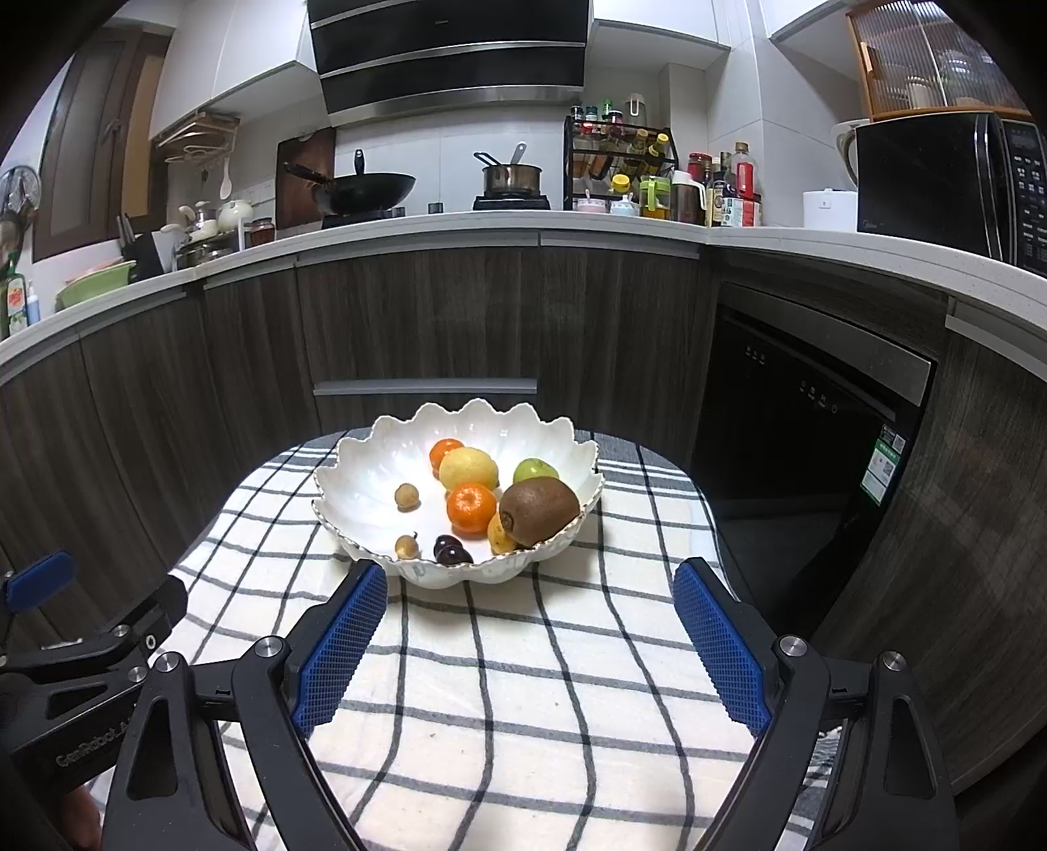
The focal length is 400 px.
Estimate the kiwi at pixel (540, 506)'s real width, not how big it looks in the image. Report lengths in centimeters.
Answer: 6.0
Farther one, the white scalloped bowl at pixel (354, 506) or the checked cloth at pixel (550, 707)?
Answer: white scalloped bowl
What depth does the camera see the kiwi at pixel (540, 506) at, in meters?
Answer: 0.302
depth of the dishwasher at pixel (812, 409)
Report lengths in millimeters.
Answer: 478
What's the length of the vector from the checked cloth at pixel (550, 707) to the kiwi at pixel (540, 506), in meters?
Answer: 0.149
